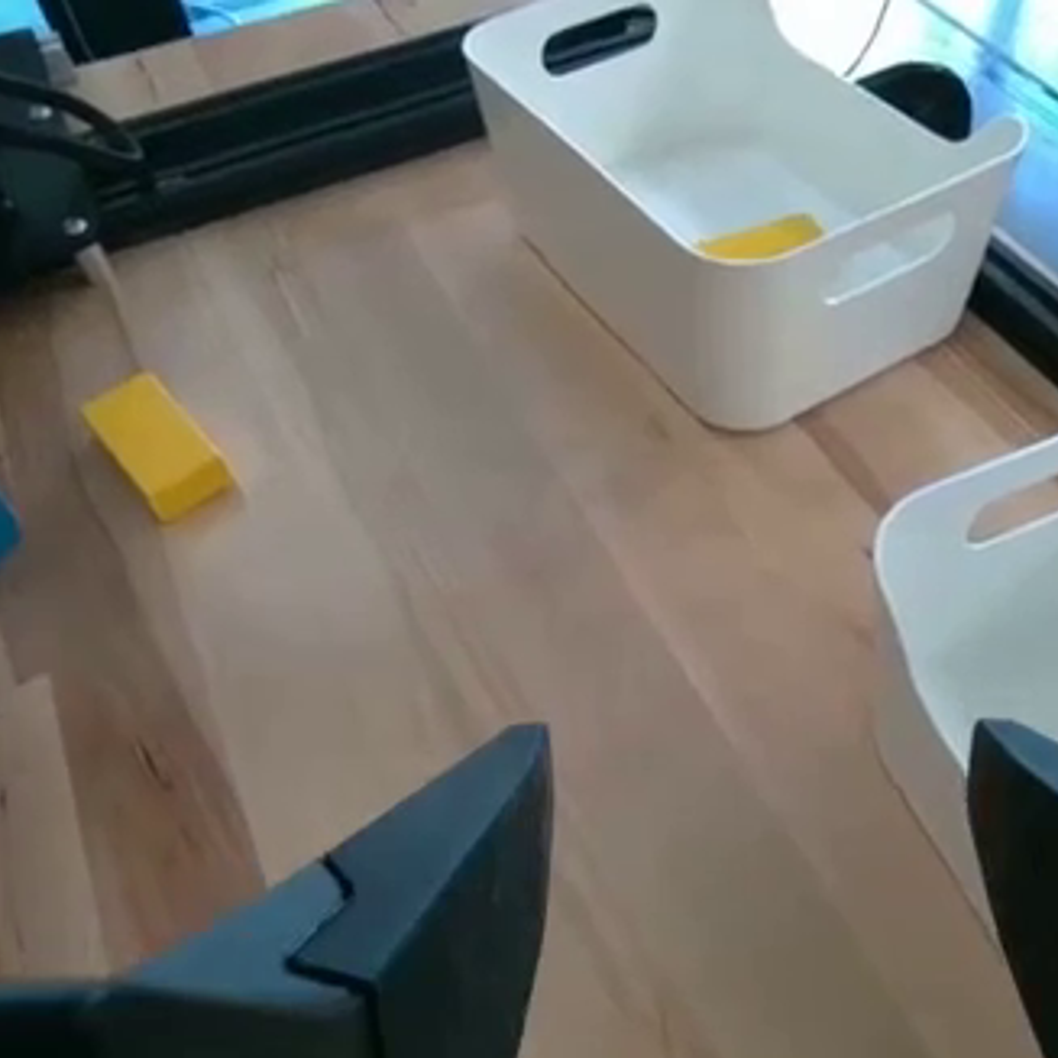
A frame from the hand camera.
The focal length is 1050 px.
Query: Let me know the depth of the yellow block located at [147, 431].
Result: Close to 0.382 m.
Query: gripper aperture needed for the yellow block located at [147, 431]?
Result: Approximately 0.029 m.
